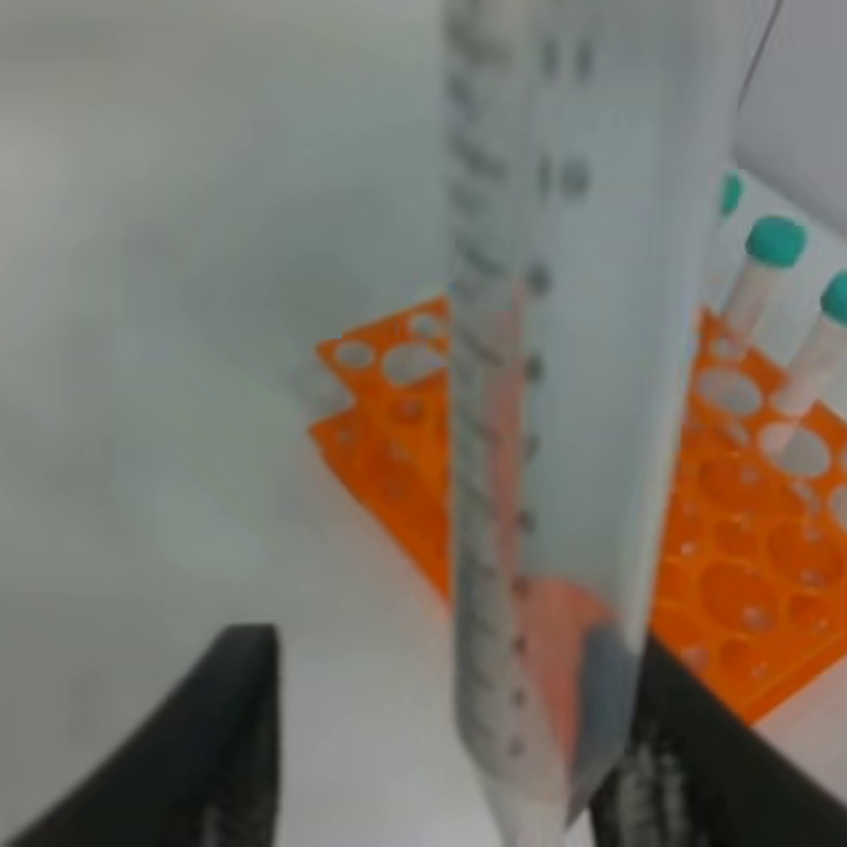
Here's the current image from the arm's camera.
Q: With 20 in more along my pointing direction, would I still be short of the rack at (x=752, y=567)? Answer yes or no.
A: no
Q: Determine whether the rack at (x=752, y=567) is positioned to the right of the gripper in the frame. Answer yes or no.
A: yes
